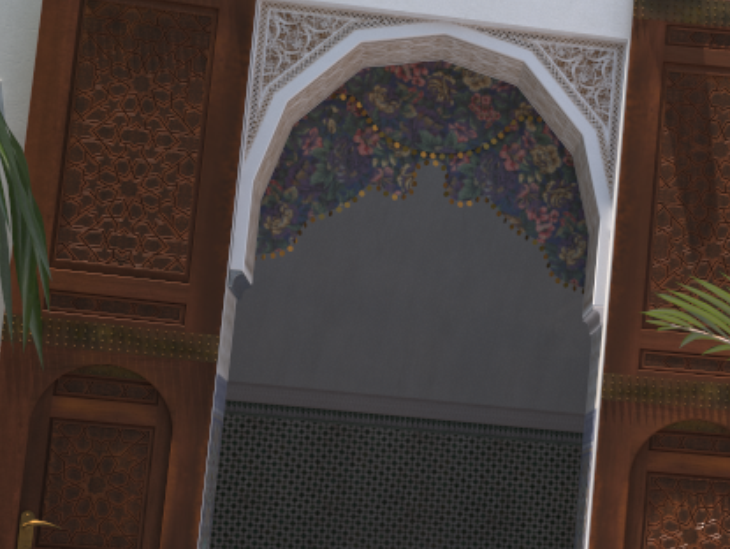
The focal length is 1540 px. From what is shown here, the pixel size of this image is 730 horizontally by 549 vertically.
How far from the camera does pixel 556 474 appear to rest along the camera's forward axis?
7.11 metres

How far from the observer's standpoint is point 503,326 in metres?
7.23

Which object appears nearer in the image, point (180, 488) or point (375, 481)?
point (180, 488)

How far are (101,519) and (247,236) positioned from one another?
891 mm

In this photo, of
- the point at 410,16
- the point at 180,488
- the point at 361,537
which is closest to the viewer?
the point at 180,488

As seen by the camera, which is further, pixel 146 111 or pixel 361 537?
pixel 361 537

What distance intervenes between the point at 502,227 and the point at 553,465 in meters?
1.15

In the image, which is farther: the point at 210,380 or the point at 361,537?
the point at 361,537

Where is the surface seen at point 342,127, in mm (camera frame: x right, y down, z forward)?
(-64, -450, 4854)

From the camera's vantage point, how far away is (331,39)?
181 inches

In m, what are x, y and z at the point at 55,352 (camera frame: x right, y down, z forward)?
(-0.83, 0.22, 4.35)

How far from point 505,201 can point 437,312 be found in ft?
8.18

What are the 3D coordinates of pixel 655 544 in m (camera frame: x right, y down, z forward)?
(0.82, 0.76, 4.26)

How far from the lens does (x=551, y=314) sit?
723 centimetres

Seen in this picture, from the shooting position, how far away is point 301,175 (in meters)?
4.82

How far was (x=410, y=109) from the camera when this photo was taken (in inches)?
190

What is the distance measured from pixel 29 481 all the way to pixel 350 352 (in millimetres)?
3048

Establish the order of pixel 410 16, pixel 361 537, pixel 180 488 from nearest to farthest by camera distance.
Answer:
pixel 180 488, pixel 410 16, pixel 361 537

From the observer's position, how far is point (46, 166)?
4420 millimetres

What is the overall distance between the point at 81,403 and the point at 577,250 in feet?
5.08

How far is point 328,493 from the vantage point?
23.4ft

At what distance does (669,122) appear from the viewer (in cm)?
445

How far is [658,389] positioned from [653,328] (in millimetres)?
179
